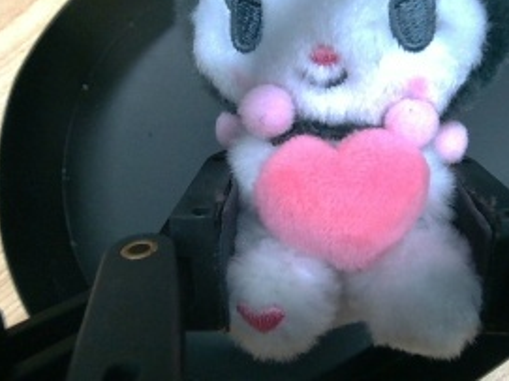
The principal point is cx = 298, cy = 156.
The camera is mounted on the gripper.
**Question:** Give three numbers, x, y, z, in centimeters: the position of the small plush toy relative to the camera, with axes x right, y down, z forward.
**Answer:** (0.8, -2.0, 6.3)

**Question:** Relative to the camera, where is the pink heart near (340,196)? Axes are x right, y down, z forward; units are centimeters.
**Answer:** (0.6, 0.6, 6.2)

